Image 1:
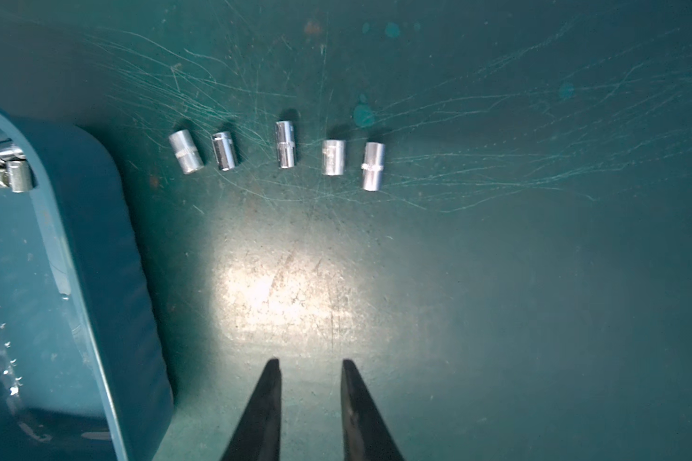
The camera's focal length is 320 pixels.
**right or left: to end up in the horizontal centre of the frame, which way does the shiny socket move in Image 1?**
Right

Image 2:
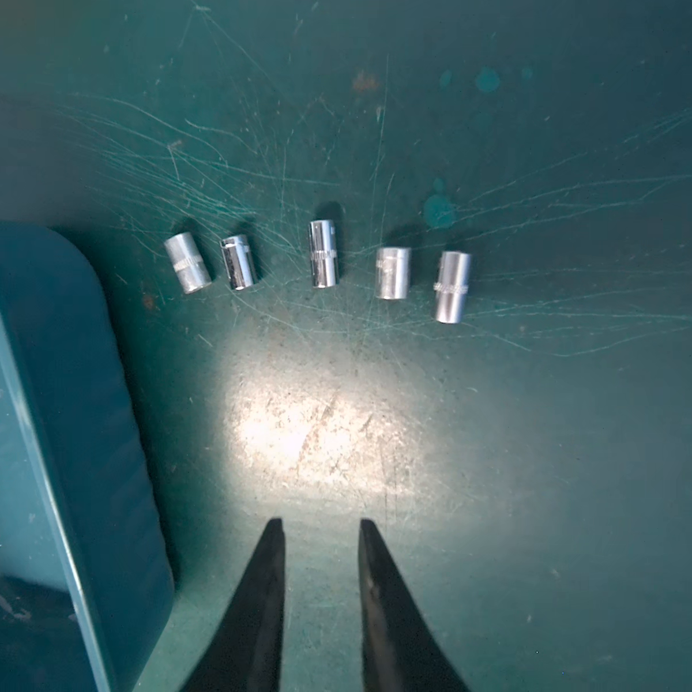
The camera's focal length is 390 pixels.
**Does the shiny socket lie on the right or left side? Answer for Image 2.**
Right

